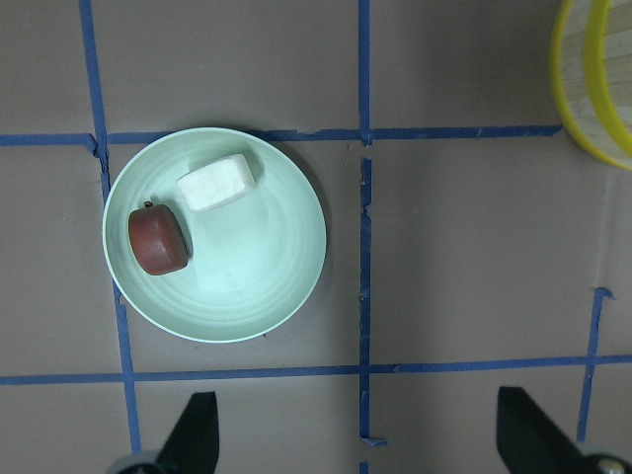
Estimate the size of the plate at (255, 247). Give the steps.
Actual span ≈ 19.9 cm
Opposite edges: (103, 235), (325, 235)
Span in pixels = 325 - 103 = 222 px
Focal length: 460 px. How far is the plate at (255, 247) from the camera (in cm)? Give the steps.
Depth = focal length * actual span / span in pixels = 460 * 19.9 / 222 = 41.2 cm
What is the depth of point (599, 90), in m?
0.364
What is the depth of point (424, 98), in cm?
42.1
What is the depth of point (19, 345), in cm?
45.7
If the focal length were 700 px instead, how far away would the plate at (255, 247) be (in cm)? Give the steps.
Depth = focal length * actual span / span in pixels = 700 * 19.9 / 222 = 62.7 cm
